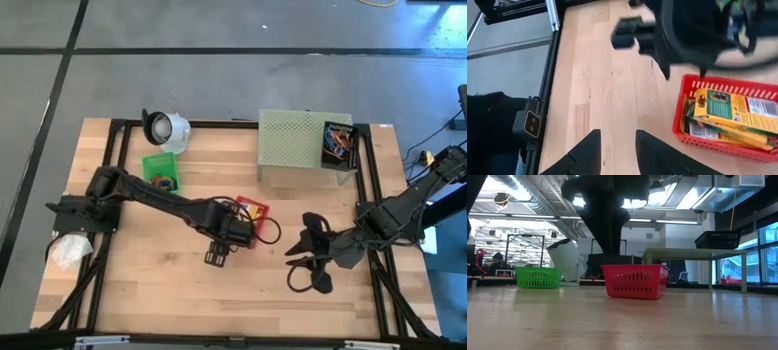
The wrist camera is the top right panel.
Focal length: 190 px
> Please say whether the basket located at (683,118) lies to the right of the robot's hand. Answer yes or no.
Yes.
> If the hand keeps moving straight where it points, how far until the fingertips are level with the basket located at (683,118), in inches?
Around 8.3 inches.
